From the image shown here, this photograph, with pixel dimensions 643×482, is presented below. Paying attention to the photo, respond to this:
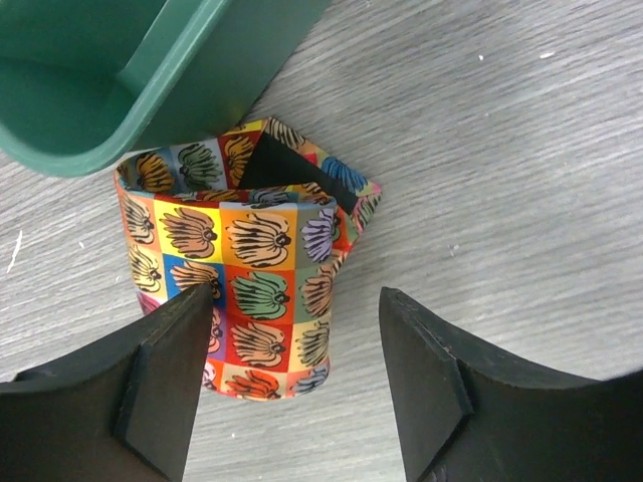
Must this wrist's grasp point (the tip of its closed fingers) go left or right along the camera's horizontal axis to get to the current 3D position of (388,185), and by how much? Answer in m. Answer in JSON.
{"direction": "right", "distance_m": 0.037}

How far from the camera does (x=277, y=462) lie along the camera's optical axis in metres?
0.213

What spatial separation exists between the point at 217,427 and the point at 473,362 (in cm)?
17.2

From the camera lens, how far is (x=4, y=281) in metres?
0.223

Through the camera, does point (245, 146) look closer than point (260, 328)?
No

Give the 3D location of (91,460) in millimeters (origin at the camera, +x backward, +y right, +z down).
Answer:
(-64, -35, 33)

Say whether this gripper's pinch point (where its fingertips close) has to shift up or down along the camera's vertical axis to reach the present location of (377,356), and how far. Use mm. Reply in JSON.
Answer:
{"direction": "down", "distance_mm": 32}

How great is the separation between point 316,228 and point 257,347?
1.86 inches

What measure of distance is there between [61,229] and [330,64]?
0.152 metres

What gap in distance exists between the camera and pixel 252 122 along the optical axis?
0.591 ft

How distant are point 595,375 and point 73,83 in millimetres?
226

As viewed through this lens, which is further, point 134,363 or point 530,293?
point 530,293

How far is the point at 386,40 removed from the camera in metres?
0.164

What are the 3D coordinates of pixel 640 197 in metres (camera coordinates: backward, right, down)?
(-0.159, 0.114, -0.016)

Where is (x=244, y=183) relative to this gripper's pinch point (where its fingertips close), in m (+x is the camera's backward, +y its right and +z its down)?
(-0.032, -0.022, -0.043)

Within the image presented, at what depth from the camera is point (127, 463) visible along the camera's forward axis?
7.6 centimetres

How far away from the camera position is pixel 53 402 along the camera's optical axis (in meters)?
0.054

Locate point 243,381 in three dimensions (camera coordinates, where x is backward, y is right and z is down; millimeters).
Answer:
(-154, -28, 50)

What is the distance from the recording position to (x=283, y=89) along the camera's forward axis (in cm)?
17.5

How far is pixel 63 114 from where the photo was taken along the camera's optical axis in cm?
13.0

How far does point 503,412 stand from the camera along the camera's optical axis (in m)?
0.060

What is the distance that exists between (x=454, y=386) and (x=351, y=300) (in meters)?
0.110

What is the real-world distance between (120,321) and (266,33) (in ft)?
0.518

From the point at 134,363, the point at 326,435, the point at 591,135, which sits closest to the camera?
the point at 134,363

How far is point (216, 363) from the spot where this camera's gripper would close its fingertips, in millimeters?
38

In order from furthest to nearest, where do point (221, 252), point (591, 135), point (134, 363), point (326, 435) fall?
point (326, 435) → point (591, 135) → point (221, 252) → point (134, 363)

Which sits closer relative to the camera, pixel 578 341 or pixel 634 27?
pixel 634 27
